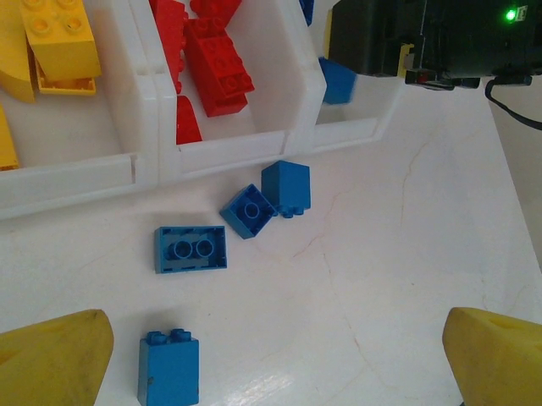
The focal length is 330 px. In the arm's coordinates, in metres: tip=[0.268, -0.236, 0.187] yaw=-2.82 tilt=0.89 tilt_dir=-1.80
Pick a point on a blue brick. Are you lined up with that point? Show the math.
Blue brick: at (249, 211)
Spot straight below the gripper: (146, 309)
Offset right in the picture ≈ 0.071 m
Offset up in the picture ≈ 0.075 m
Picture right, in the arm's axes = (cos(yaw), sin(yaw)) = (cos(-2.82), sin(-2.82)) = (-0.949, -0.316)
Picture up, in the arm's axes = (-sin(yaw), cos(yaw)) = (0.316, -0.949)
Move = offset right × picture right + offset up × picture up = 0.071 × (-0.949, -0.316) + 0.075 × (0.316, -0.949) = (-0.044, -0.094) m
Target = tip + move = (0.268, -0.236) + (-0.044, -0.094) = (0.224, -0.330) m
Length of the move = √((-0.044)² + (-0.094)²) = 0.104 m
Lined up (within 0.02 m)? 0.104 ≥ 0.02, so no
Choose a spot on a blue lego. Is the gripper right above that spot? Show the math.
Blue lego: at (168, 357)
Spot straight below the gripper: (146, 309)
Offset right in the picture ≈ 0.009 m
Offset up in the picture ≈ -0.028 m
Picture right, in the arm's axes = (cos(yaw), sin(yaw)) = (cos(-2.82), sin(-2.82)) = (-0.949, -0.316)
Picture up, in the arm's axes = (-sin(yaw), cos(yaw)) = (0.316, -0.949)
Move = offset right × picture right + offset up × picture up = 0.009 × (-0.949, -0.316) + (-0.028) × (0.316, -0.949) = (-0.017, 0.024) m
Target = tip + move = (0.268, -0.236) + (-0.017, 0.024) = (0.251, -0.212) m
Length of the move = √((-0.017)² + 0.024²) = 0.029 m
Lined up (within 0.02 m)? 0.029 ≥ 0.02, so no
